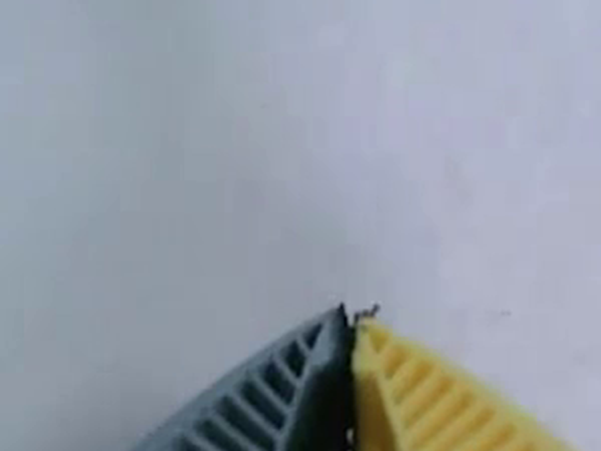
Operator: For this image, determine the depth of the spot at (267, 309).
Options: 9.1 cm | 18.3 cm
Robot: 18.3 cm
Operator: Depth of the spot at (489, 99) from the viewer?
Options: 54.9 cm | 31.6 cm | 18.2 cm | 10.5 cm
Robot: 18.2 cm
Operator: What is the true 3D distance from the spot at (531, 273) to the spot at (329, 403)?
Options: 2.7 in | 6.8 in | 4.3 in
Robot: 2.7 in
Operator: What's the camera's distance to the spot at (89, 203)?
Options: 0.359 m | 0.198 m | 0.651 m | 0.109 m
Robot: 0.198 m
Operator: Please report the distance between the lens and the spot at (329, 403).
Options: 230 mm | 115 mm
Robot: 115 mm
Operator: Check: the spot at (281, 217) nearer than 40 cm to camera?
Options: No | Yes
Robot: Yes
